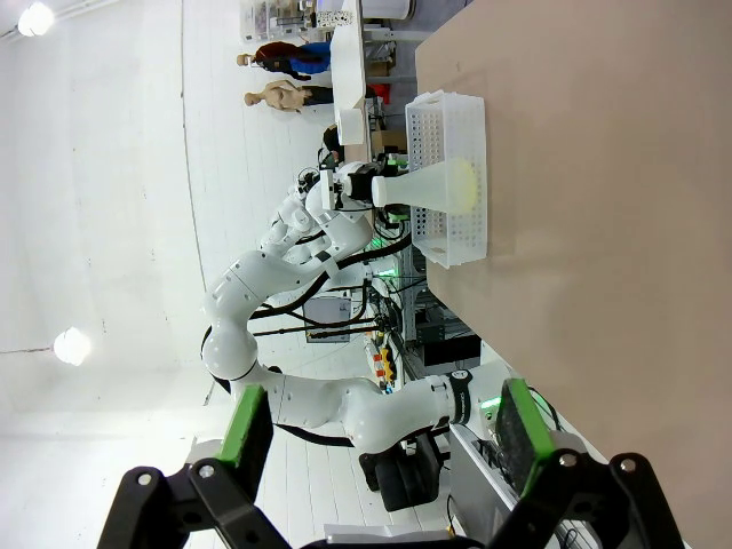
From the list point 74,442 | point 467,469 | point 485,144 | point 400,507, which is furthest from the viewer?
point 74,442

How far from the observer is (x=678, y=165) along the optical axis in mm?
270

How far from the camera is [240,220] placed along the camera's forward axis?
13.508ft

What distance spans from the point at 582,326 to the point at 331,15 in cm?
175.8

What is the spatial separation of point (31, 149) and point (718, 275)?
209.98 inches

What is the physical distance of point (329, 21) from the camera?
163.0cm

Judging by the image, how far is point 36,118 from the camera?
130.06 inches

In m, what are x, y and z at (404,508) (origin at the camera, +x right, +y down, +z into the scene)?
(0.258, 1.652, 2.689)

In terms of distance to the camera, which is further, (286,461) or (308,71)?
(308,71)

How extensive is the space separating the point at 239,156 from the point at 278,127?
49.3 centimetres

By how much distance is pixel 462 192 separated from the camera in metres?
0.640

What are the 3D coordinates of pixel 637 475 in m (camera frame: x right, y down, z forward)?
(0.074, 0.053, 0.088)

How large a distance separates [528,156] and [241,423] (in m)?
0.513

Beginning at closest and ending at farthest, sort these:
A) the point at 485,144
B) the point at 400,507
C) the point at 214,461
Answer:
the point at 214,461 → the point at 485,144 → the point at 400,507

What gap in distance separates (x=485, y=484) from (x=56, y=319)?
490.6cm

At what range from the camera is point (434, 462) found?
2.552 metres

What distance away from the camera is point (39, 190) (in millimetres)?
3505

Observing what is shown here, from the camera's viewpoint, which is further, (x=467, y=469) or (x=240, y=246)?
(x=240, y=246)

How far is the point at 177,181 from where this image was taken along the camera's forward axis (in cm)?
387.4

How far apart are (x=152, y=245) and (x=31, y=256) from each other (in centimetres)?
163.5

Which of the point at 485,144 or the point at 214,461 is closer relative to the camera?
the point at 214,461

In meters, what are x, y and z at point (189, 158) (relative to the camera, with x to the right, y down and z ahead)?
(-1.840, -1.254, 3.849)

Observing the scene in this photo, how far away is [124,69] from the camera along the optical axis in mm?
3444
